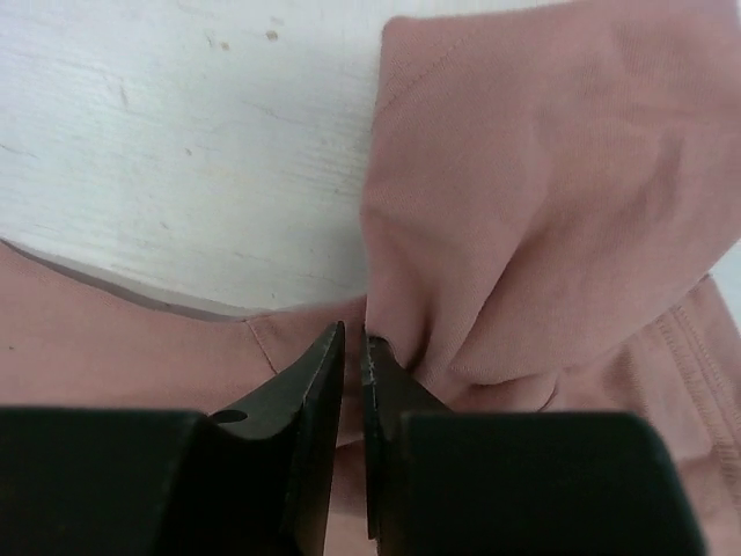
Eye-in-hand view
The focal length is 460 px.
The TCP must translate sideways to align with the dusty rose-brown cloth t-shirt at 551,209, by 63mm right.
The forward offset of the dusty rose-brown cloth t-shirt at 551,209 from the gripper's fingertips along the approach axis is 26mm.
